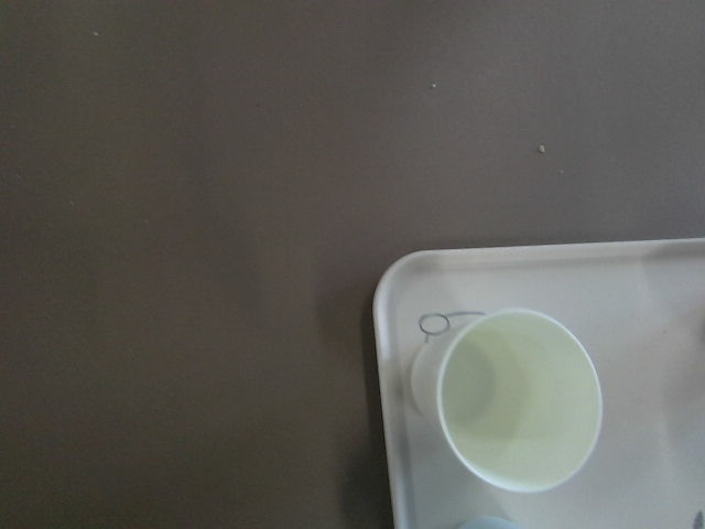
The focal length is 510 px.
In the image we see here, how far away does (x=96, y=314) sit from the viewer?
28.6 cm

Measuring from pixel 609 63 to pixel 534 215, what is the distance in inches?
5.54

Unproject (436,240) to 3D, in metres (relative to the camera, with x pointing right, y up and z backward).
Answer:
(0.056, 0.018, -0.343)

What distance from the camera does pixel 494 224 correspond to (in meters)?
0.352

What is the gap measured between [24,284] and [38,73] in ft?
0.403

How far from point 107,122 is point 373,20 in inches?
7.52

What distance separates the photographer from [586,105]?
1.246ft

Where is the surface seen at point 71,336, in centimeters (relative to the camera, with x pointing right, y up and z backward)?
(-15.5, -3.8, -28.2)

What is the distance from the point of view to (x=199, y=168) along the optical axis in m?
0.311

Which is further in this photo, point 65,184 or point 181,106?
point 181,106

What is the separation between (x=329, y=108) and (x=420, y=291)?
0.134m

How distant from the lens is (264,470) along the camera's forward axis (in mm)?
296

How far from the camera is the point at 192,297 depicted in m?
0.302

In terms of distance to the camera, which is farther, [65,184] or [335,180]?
[335,180]

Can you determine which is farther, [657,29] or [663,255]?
[657,29]

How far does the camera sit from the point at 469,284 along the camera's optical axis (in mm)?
335

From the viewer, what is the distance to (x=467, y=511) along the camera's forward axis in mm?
308

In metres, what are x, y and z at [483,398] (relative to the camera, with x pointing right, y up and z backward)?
(0.080, -0.081, -0.316)

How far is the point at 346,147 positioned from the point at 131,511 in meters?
0.250

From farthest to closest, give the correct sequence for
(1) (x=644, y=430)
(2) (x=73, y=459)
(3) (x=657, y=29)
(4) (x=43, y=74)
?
(3) (x=657, y=29)
(1) (x=644, y=430)
(4) (x=43, y=74)
(2) (x=73, y=459)

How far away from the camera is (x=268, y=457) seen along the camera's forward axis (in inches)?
11.73

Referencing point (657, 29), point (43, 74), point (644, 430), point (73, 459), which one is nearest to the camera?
point (73, 459)

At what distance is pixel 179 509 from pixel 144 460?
1.30 inches
